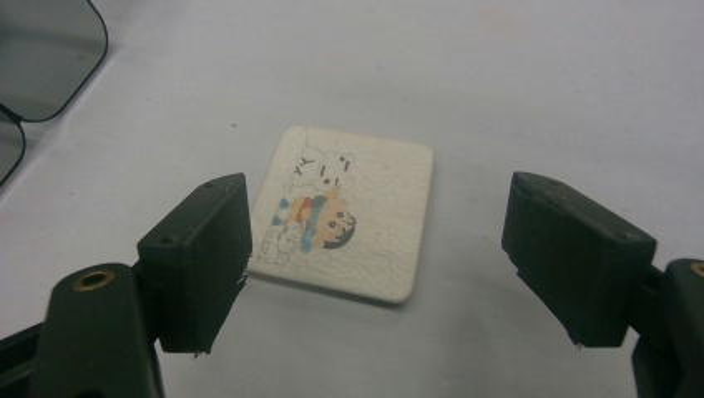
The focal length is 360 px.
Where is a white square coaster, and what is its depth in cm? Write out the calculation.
Pixel: (337, 214)
Edge pixels: (258, 199), (422, 226)
Span in pixels = √((422 − 258)² + (226 − 199)²) = 166 px
True span ≈ 5.6 cm
Distance from the camera = focal length × true span ÷ span in pixels = 360 × 5.6 ÷ 166 = 12.1 cm
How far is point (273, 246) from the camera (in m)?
0.117
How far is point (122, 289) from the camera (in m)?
0.061
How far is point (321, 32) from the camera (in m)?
0.169
